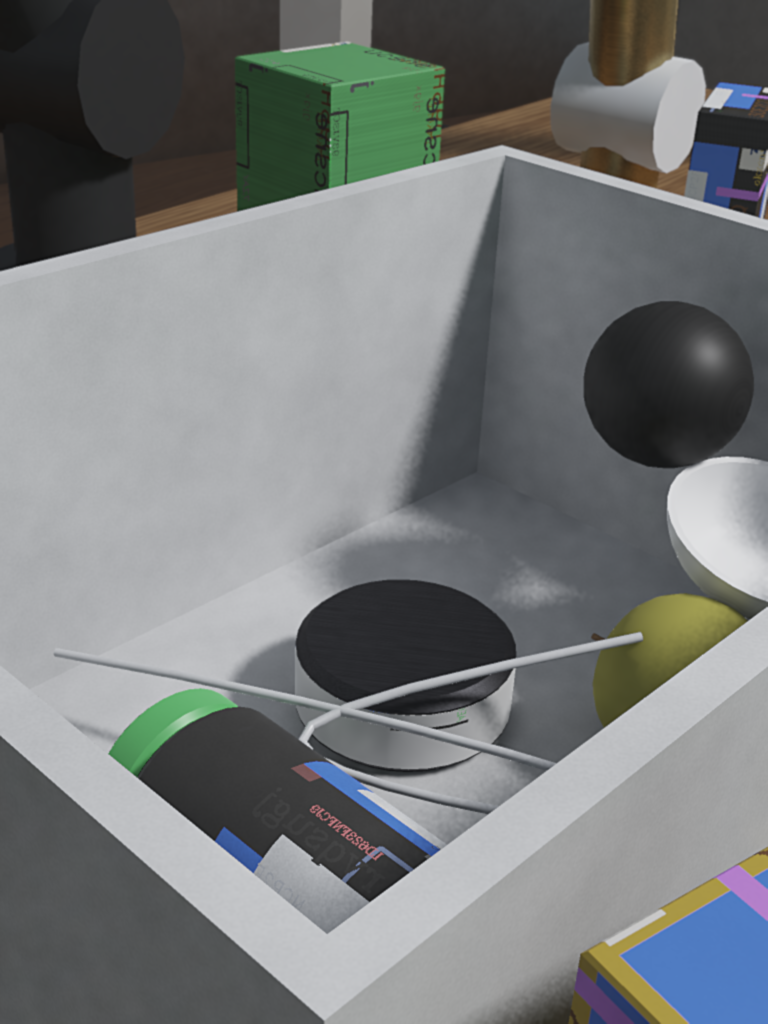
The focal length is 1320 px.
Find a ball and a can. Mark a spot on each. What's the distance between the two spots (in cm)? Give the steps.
Ball: pixel (668, 384), depth ~ 49.5 cm
Can: pixel (397, 653), depth ~ 49.5 cm
Offset across the image ~ 14.3 cm
Depth offset = 49.5 - 49.5 = 0.0 cm
Straight-line distance = sqrt(offset across the image**2 + depth offset**2) = sqrt(14.3**2 + 0.0**2) = 14.3 cm
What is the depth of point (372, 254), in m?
0.57
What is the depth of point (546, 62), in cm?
439.4
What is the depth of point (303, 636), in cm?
50.4
